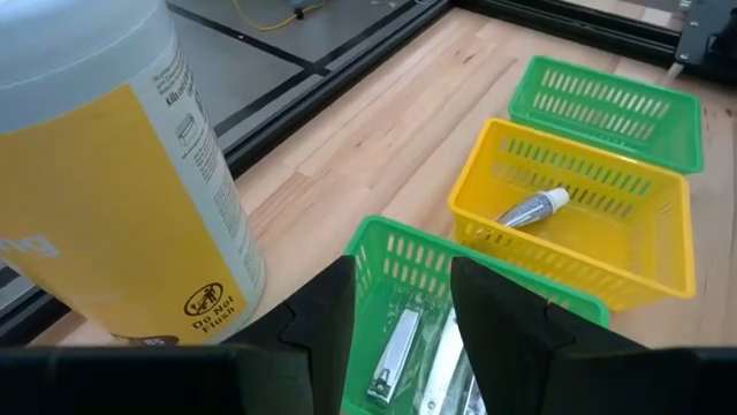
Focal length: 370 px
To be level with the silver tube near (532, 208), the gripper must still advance eighteen centimetres.
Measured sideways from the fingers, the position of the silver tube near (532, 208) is twelve centimetres right.
